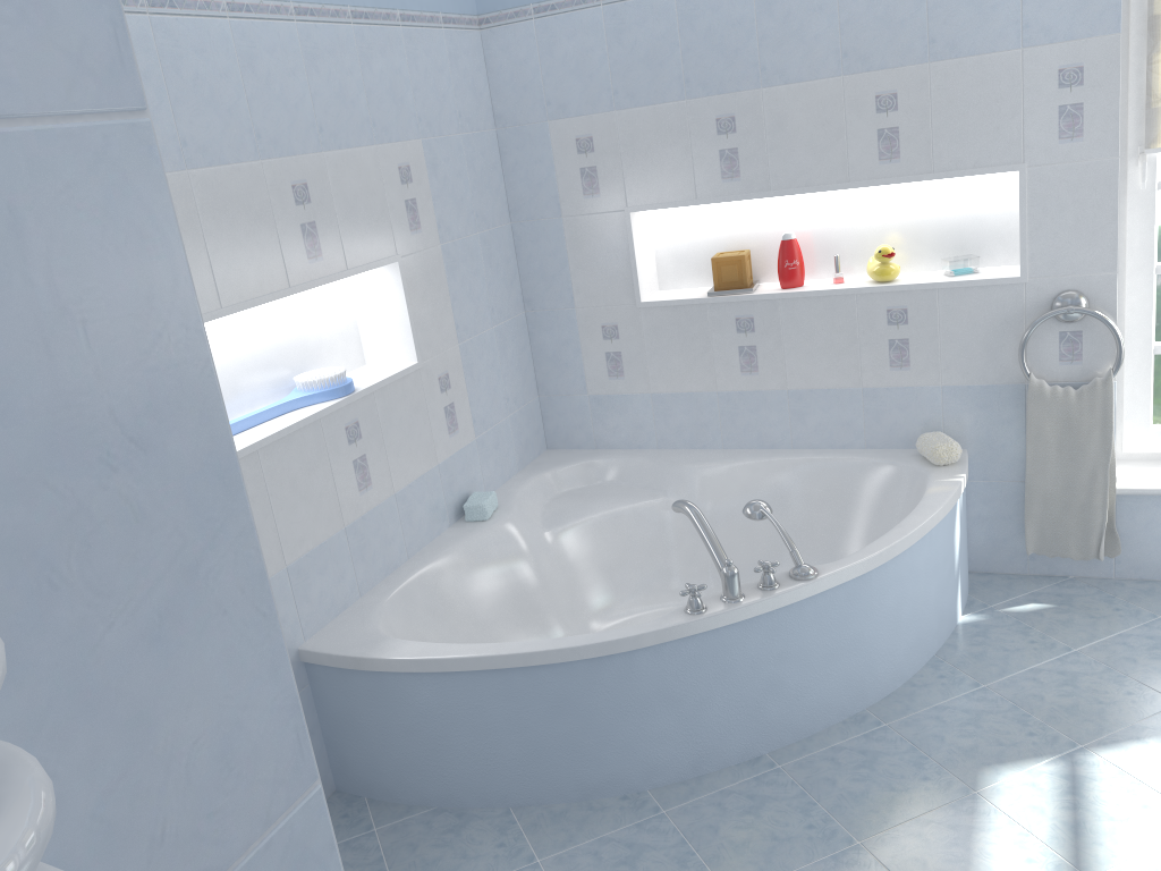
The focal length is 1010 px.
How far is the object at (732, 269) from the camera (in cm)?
352.9
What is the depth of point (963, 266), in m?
3.216
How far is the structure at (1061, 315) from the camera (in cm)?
306.3
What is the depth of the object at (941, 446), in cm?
324.7
